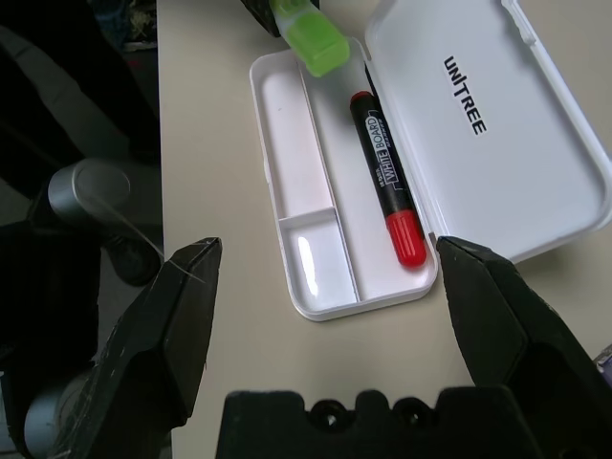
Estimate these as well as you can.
Estimate, in the real 3D scene, the distance from pixel 184,72 to pixel 502,283. Answer in inches.
They're about 11.9 inches apart.

what is distance of pixel 476,431 to the camera
Answer in inches.
About 2.2 inches.

Taking 2 inches as the threshold, is pixel 502,283 beyond it from the camera?
Yes

Is pixel 316,414 located more distant from the camera compared to pixel 184,72?
No

